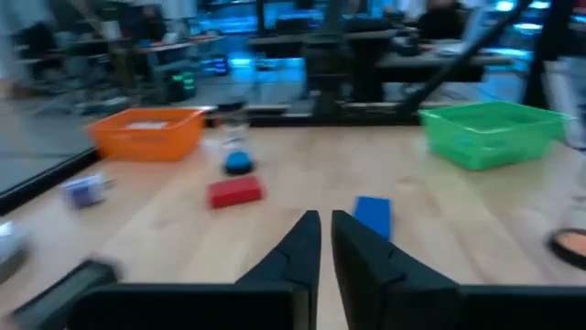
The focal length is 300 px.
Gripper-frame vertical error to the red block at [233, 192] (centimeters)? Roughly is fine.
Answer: 8 cm down
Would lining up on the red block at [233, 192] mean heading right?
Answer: no
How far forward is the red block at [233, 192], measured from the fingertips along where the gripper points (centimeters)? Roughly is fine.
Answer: about 20 cm
